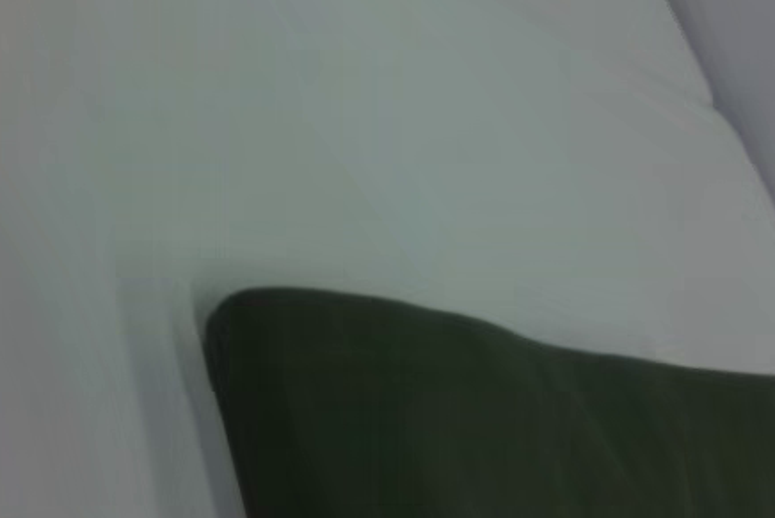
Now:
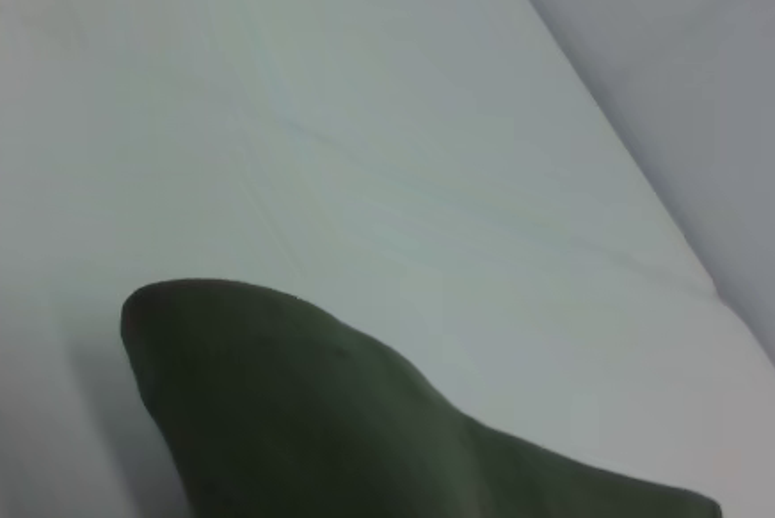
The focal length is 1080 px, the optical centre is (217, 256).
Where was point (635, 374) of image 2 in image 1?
[621, 177]
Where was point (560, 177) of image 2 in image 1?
out of view
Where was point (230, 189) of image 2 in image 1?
out of view
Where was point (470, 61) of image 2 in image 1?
out of view
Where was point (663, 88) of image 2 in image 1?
out of view
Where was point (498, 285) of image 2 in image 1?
[489, 72]
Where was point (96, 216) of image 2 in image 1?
out of view
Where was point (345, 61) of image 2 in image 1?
out of view
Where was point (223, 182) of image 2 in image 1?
out of view
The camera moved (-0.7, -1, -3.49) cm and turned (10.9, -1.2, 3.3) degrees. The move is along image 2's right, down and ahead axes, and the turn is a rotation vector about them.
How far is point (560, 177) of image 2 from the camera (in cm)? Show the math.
In image 1: out of view, so can't triangulate
Depth by eye ≈ 68.8 cm
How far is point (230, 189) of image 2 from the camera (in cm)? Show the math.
In image 1: out of view, so can't triangulate
Depth by eye ≈ 38.3 cm
